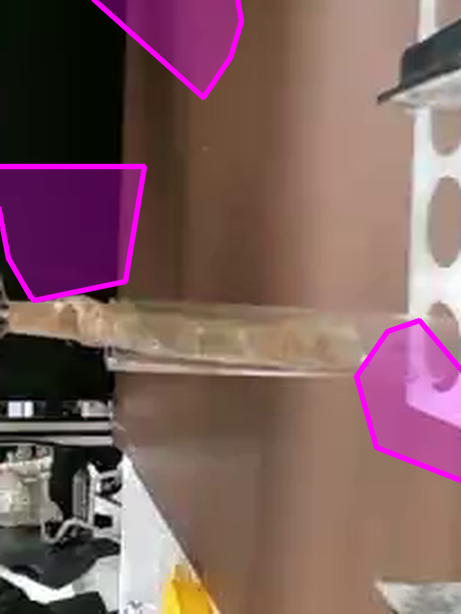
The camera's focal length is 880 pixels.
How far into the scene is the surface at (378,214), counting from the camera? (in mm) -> 492 mm
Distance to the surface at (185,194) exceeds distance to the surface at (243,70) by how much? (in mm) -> 210 mm
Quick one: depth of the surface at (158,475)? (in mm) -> 1065 mm
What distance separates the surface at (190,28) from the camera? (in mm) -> 926 mm
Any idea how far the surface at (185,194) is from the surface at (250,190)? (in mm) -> 237 mm
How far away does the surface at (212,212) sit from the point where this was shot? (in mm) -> 837 mm
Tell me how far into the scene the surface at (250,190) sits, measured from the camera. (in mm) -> 717 mm
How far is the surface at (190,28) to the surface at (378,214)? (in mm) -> 515 mm
